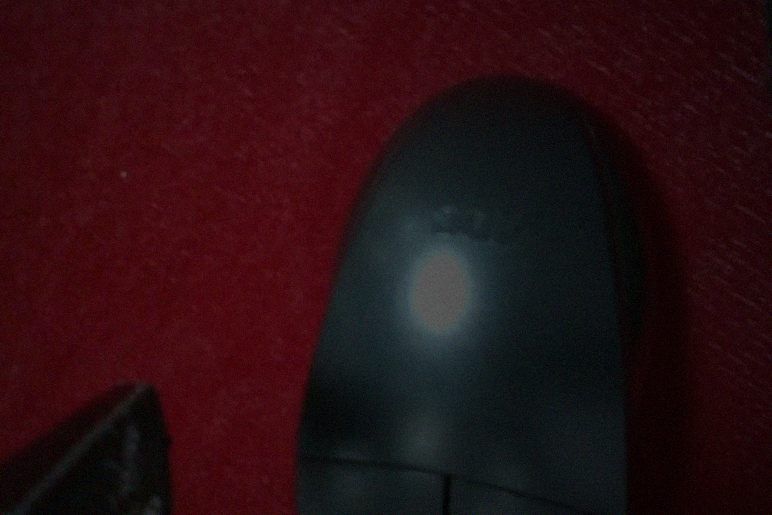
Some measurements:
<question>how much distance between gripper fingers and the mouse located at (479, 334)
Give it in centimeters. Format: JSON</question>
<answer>{"value_cm": 2.1}</answer>
